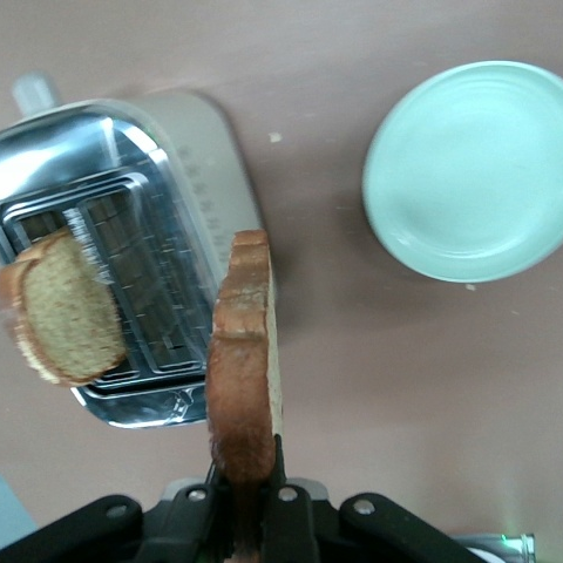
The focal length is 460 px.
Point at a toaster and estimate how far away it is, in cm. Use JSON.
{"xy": [141, 175], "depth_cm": 28.1}
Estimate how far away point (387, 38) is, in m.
0.389
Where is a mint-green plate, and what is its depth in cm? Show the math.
Location: (482, 169)
Edges: (482, 62), (482, 280)
Span in the image = 280 − 62 = 218 px
Physical span ≈ 19.8 cm
Distance from the camera = focal length × physical span ÷ span in the image = 460 × 19.8 ÷ 218 = 41.8 cm
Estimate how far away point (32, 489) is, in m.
0.720
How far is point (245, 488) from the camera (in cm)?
12.0
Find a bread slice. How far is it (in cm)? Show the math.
Location: (60, 313)
Edges: (23, 252), (99, 376)
Span in the image = √((99 − 23)² + (376 − 252)²) = 145 px
Physical span ≈ 10.2 cm
Distance from the camera = focal length × physical span ÷ span in the image = 460 × 10.2 ÷ 145 = 32.4 cm
